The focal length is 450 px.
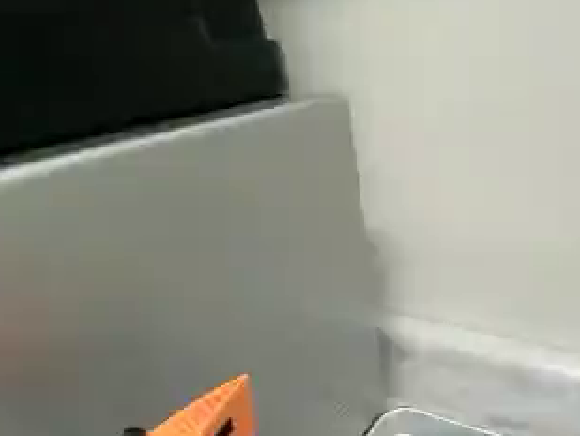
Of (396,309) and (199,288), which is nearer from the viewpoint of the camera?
(199,288)

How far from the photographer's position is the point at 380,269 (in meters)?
0.456

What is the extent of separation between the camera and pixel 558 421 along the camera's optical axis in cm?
33.9

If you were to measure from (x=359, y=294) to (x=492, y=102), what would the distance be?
0.183m

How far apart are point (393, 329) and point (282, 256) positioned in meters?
0.202

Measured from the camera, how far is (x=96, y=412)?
0.218 meters

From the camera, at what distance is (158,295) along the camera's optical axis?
0.237 metres

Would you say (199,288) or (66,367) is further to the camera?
(199,288)

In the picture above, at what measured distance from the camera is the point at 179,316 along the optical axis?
24.5cm

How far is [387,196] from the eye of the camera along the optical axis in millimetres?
422

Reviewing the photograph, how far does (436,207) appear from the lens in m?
0.391

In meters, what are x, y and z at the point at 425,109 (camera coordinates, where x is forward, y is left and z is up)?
(0.370, -0.110, 0.090)

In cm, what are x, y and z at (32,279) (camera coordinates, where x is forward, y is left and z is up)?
(20.1, 9.2, -2.5)

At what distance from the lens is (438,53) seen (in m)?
0.348

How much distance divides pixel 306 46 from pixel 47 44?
0.790 feet

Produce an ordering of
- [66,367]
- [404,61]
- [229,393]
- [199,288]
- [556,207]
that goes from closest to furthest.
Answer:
[229,393] < [66,367] < [199,288] < [556,207] < [404,61]

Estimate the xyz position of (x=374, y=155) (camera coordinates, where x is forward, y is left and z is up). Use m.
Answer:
(0.417, -0.077, 0.058)

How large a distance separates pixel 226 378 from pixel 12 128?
150mm

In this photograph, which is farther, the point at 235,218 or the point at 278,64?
the point at 278,64

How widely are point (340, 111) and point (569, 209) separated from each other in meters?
0.187

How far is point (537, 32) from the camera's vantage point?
295 mm

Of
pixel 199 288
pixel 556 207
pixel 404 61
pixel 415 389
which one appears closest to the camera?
pixel 199 288

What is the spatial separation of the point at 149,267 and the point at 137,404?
6.5 cm
